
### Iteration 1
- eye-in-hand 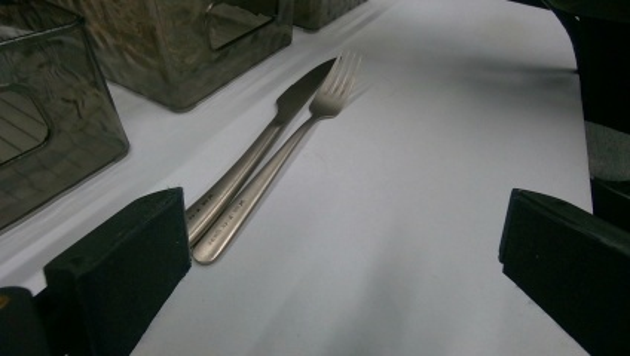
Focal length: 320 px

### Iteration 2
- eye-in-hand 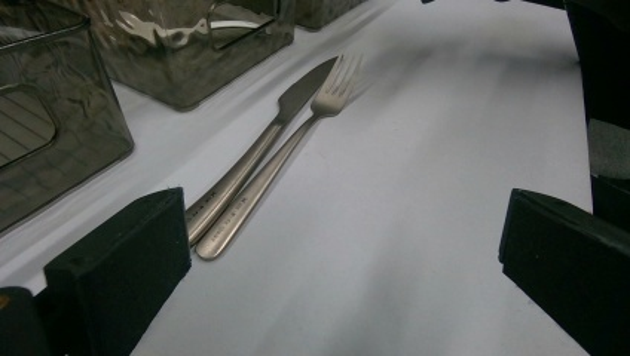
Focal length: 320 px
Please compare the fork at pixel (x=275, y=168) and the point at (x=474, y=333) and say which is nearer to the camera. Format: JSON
{"result": "point at (x=474, y=333)"}
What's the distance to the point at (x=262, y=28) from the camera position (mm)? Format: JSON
{"result_mm": 256}
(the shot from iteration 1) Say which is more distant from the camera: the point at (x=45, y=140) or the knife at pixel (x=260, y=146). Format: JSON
{"result": "knife at pixel (x=260, y=146)"}
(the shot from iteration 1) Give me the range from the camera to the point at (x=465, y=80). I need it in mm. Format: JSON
{"result_mm": 297}
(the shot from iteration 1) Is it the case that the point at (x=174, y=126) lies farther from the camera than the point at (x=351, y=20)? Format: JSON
{"result": false}
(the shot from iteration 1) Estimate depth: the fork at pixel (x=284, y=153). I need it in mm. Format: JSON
{"result_mm": 206}
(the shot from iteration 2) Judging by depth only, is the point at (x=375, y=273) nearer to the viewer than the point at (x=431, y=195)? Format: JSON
{"result": true}
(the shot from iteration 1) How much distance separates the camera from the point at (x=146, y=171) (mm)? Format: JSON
{"result_mm": 186}
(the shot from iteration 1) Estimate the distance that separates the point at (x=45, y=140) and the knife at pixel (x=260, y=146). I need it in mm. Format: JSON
{"result_mm": 108}
